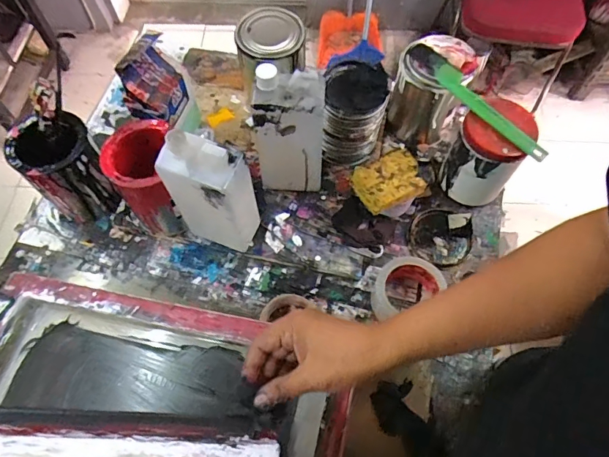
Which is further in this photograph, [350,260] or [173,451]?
[350,260]

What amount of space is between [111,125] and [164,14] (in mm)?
1701

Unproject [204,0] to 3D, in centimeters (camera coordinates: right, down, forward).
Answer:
(-48.3, -110.2, 211.1)

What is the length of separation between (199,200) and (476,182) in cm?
41.4

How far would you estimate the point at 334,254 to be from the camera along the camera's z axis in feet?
2.199

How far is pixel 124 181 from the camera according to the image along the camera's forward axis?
1.866 feet

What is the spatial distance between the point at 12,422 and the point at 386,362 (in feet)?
1.131

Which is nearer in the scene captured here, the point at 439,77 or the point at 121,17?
the point at 439,77

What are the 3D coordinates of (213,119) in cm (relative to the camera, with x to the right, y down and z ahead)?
(-16.3, -19.6, 78.1)

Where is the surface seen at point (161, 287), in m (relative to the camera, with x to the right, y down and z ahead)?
(-0.218, 0.090, 0.666)

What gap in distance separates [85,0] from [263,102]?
76.96 inches

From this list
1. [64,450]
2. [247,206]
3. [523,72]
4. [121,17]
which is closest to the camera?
[64,450]

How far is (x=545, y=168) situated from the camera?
6.216 feet

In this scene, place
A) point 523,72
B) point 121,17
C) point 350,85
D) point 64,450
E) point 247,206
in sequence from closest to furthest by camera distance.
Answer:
point 64,450, point 247,206, point 350,85, point 523,72, point 121,17

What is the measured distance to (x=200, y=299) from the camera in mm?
658

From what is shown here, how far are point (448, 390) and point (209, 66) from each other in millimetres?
700

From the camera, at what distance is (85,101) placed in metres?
1.964

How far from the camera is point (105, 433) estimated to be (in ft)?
1.307

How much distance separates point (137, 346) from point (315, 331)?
0.320 meters

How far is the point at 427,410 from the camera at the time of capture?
1.968ft

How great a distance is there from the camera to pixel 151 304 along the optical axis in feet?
1.943

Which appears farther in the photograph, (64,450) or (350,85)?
(350,85)

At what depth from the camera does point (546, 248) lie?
384 mm
